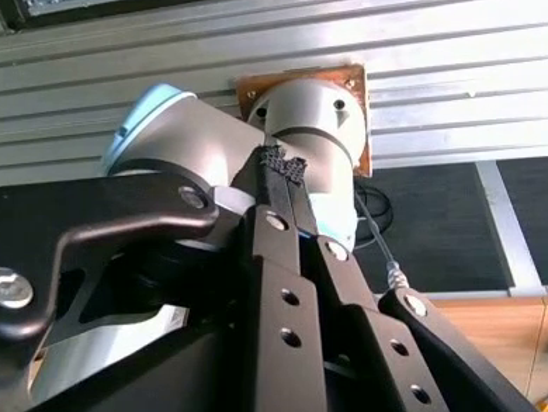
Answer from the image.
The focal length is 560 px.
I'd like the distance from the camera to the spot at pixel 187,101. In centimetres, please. About 53.8 cm from the camera.
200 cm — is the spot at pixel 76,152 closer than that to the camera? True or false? true
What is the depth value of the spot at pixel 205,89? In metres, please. The camera is 0.717 m from the spot at pixel 205,89.
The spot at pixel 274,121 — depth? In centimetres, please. Its depth is about 65.0 cm.
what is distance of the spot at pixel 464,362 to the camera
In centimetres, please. Depth: 10.7 cm.
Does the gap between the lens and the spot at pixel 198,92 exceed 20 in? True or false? true
